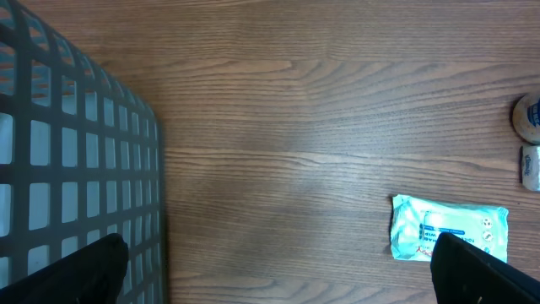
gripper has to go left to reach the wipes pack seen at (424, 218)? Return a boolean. false
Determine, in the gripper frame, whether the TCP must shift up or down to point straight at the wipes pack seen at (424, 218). down
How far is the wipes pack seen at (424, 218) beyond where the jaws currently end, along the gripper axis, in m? 0.178
